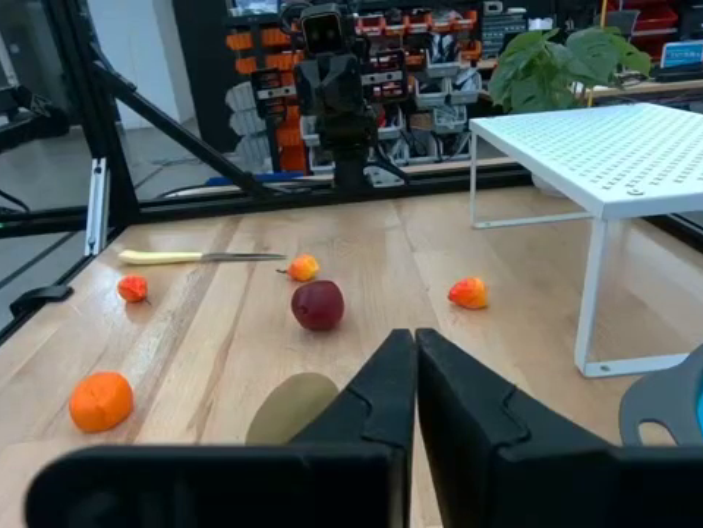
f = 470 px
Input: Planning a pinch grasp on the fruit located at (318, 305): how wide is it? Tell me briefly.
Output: The fruit located at (318, 305): about 45 mm.
